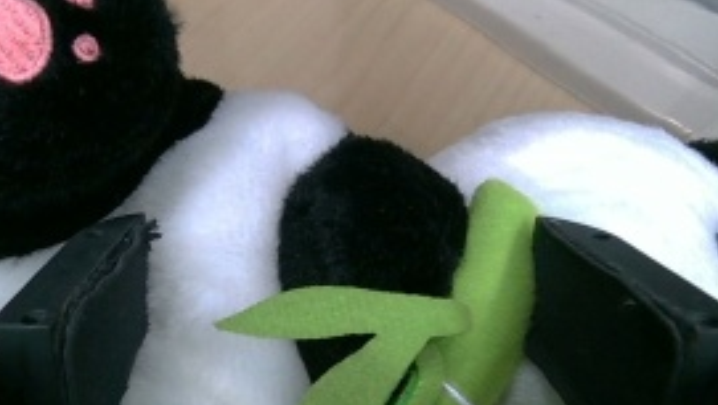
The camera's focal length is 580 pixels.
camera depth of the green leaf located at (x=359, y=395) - 3.9 in
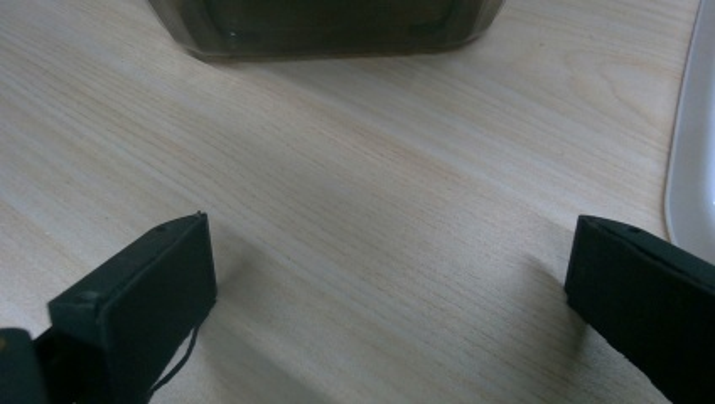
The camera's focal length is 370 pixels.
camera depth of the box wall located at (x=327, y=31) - 5.0 in
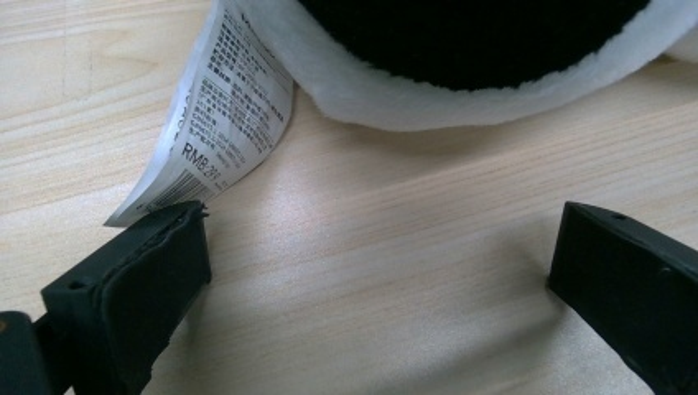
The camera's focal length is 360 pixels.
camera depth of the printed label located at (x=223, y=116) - 3.6 in
